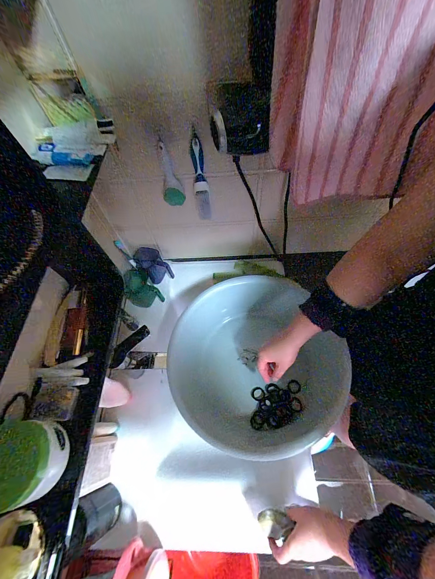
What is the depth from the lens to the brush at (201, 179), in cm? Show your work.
Opposite edges: (194, 129), (204, 220)
Actual span parallel to the image plane ~ 20.6 cm
Span in pixels = sqrt((204 - 194)**2 + (220 - 129)**2) = 92 px
Focal length ~ 240 px
Distance from the camera = focal length * actual span / span in pixels = 240 * 20.6 / 92 = 53.7 cm
